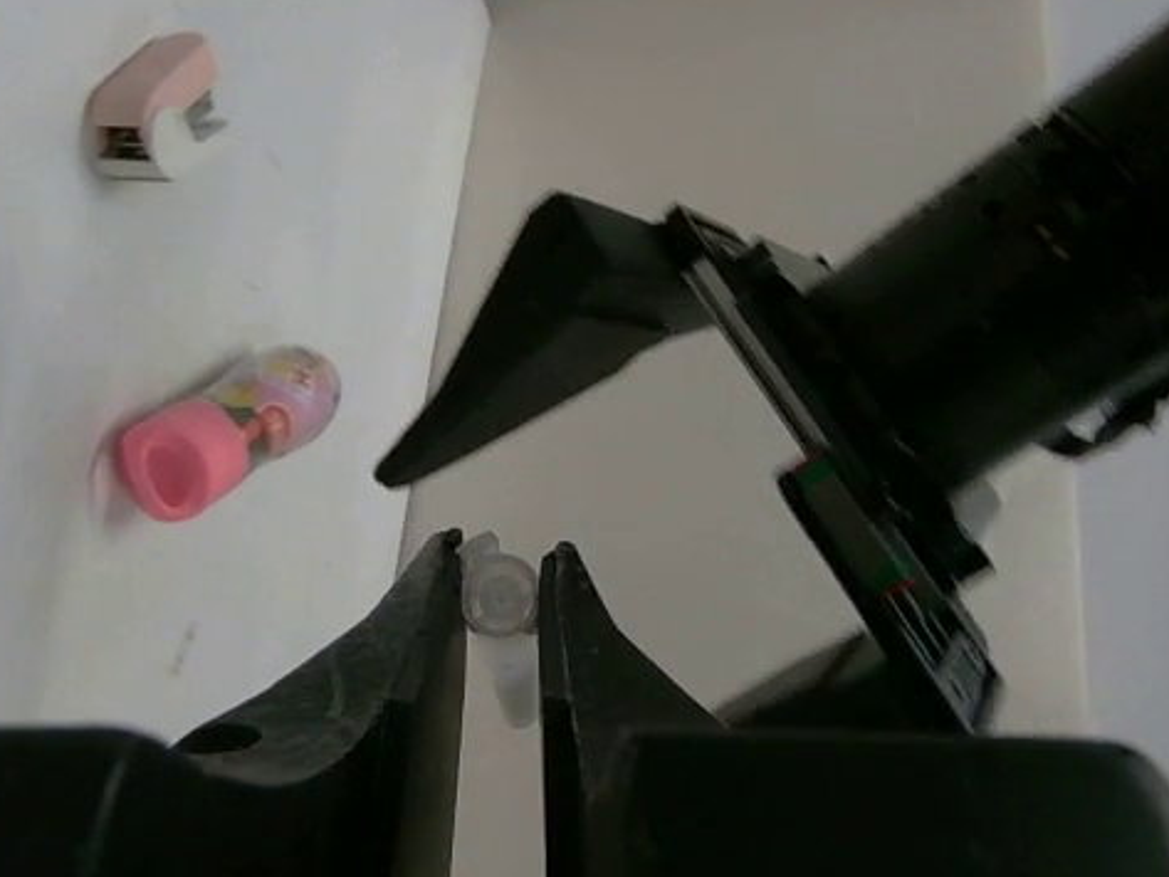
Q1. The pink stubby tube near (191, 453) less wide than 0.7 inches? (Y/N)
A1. N

